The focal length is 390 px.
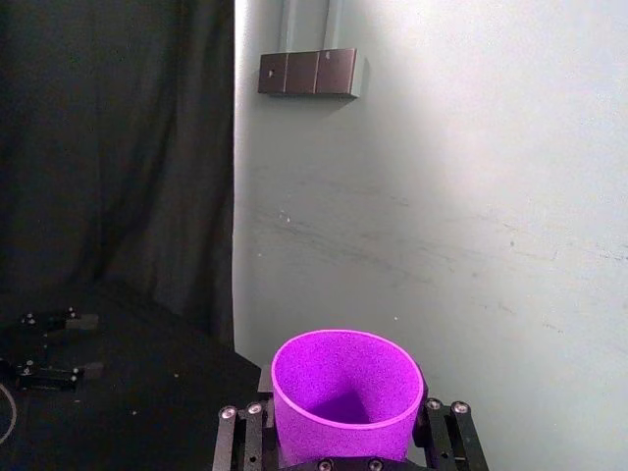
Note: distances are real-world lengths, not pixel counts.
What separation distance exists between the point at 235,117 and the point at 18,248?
1.792ft

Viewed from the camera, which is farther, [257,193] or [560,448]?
[257,193]

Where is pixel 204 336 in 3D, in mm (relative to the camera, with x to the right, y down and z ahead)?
(-198, 182, 703)

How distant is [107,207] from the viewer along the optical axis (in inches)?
34.22

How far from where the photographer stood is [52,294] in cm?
78.6

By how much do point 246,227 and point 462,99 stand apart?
618 mm

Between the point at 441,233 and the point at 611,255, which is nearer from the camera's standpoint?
the point at 611,255

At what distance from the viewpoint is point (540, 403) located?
2.138 ft

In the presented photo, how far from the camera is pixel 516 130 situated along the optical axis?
633 millimetres

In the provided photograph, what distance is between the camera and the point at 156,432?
0.479 m

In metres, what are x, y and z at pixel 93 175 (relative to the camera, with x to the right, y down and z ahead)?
(-0.475, -0.132, 0.829)

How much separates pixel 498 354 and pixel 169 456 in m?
0.554

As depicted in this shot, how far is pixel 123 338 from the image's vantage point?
2.175ft

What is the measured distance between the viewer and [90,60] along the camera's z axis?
77.1 cm

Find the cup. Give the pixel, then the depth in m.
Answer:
(342, 393), 0.158 m

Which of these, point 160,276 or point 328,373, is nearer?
point 328,373

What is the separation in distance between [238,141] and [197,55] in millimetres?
229

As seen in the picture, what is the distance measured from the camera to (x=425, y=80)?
0.719 meters
